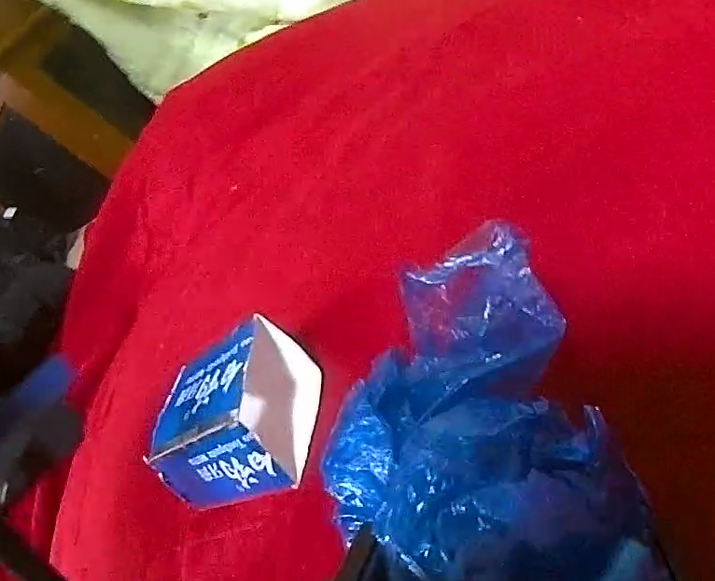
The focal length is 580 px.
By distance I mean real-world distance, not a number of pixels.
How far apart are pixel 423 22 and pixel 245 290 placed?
0.834ft

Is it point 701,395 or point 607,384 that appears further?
point 607,384

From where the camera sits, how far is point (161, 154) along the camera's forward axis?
64.1cm

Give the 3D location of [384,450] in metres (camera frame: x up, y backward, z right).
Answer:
(-0.036, -0.125, 0.005)

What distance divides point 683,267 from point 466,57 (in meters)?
0.232

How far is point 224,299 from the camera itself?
0.405 m

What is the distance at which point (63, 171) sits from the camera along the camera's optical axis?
99.8 cm

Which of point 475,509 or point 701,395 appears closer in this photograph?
point 475,509

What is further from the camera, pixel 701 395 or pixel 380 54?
pixel 380 54

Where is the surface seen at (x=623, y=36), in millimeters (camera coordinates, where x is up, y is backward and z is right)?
(124, -229, 114)

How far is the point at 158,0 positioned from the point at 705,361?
896mm

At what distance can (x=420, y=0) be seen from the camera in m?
0.487

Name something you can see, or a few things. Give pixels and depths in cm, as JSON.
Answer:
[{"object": "carton", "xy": [241, 417], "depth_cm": 22.2}, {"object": "crumpled blue plastic bag", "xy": [491, 500], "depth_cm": 9.7}]

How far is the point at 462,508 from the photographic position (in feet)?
0.322

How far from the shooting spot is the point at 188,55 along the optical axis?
96.5 cm

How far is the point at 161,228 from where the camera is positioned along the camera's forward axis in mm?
626

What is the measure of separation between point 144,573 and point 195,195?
400 millimetres

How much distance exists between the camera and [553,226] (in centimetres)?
19.4
